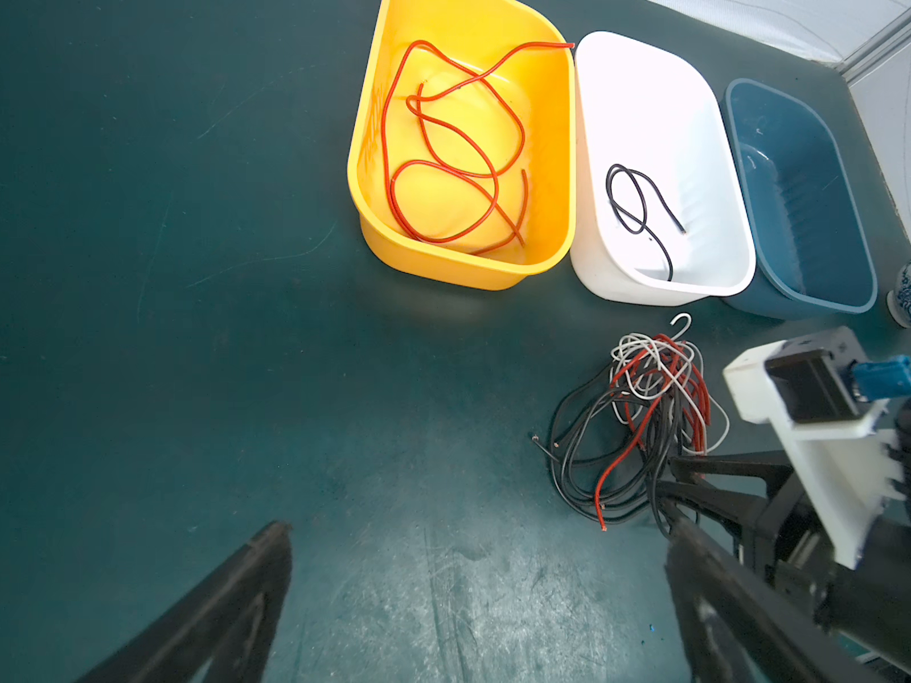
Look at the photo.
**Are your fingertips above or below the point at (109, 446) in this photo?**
The fingertips appear below the point at (109, 446) in the photo.

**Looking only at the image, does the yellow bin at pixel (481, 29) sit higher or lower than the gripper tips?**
In the image, the yellow bin at pixel (481, 29) appears higher than the gripper tips.

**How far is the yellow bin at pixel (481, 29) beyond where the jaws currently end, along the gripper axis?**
The yellow bin at pixel (481, 29): 365 millimeters.

